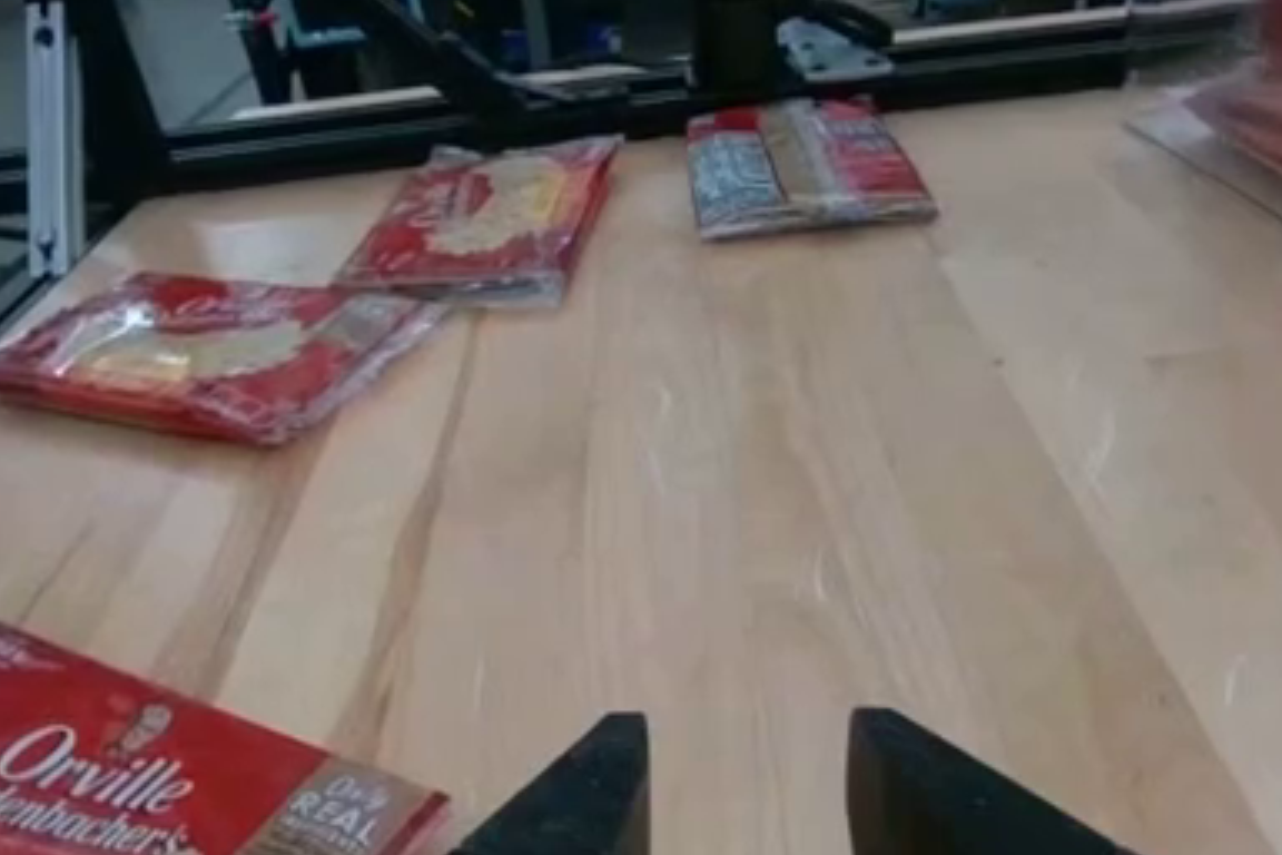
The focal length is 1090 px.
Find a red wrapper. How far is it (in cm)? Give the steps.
Location: (802, 165)
Edges: (693, 176), (906, 155)
Size in pixels = sqrt((906 - 693)^2 + (176 - 155)^2) = 214 px
True size: about 10.0 cm
Depth = focal length * true size / size in pixels = 1090 * 10.0 / 214 = 50.9 cm
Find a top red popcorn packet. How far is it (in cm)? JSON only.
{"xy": [45, 823], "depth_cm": 23.0}
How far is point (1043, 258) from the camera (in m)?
0.43
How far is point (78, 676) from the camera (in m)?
0.27
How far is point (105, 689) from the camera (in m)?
0.26
